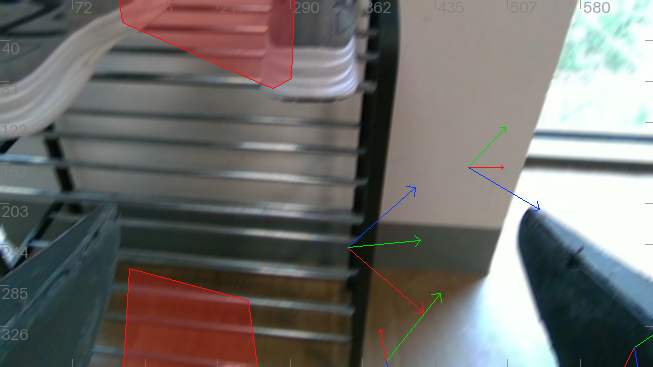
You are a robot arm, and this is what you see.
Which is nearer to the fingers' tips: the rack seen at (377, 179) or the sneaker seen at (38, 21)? sneaker
